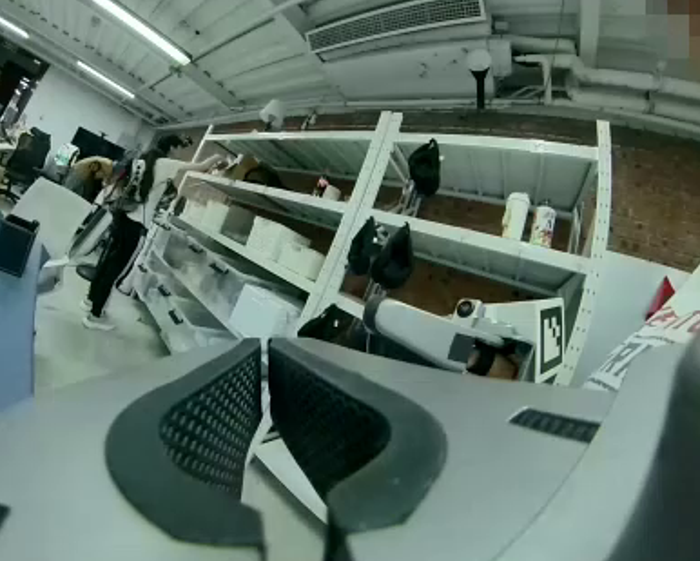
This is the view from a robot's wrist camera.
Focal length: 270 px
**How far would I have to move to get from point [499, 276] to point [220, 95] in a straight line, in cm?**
Between point [499, 276] and point [220, 95], the distance is 382.7cm.

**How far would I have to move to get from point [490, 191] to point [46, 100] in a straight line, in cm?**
Between point [490, 191] and point [46, 100], the distance is 672.0cm.

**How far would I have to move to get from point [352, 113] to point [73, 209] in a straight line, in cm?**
Between point [352, 113] and point [73, 209], the distance is 228.7cm.

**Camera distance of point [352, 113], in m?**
In camera coordinates, point [352, 113] has a depth of 2.186m.

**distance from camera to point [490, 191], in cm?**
In camera coordinates, point [490, 191] has a depth of 157.7cm.

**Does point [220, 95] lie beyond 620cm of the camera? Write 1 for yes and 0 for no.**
0

